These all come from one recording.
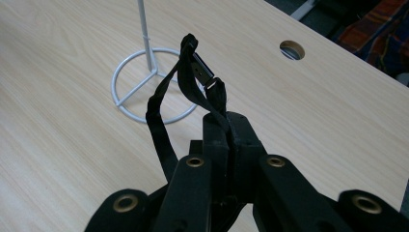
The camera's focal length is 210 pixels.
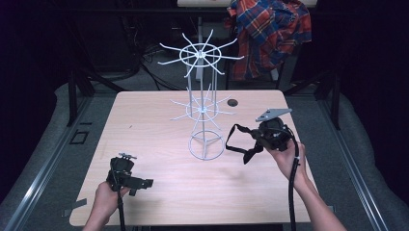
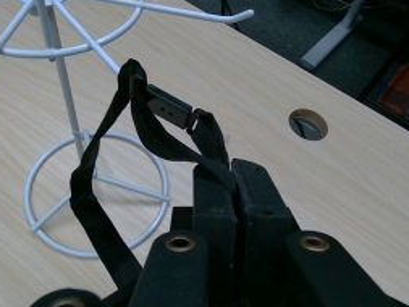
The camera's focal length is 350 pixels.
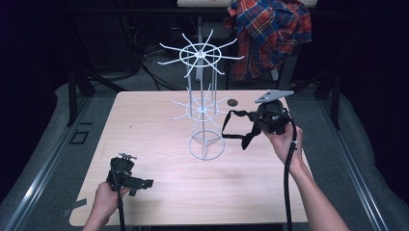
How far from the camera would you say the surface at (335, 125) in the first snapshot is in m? 0.329 metres.
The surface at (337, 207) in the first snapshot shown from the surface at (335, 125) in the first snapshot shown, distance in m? Close to 0.317 metres.
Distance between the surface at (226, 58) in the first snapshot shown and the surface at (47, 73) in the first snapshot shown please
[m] Roughly 0.278 metres in a straight line.
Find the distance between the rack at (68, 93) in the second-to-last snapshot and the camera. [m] 0.240 metres from the camera.
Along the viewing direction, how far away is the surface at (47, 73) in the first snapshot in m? Estimated at 0.309 metres.
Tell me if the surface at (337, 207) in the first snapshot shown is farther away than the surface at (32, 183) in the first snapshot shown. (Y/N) N.
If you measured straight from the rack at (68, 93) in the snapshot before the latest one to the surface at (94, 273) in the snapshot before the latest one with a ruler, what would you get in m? approx 0.157 metres
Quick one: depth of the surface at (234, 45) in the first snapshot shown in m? The depth is 0.379 metres.
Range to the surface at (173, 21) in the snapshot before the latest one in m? It's about 0.506 metres away.
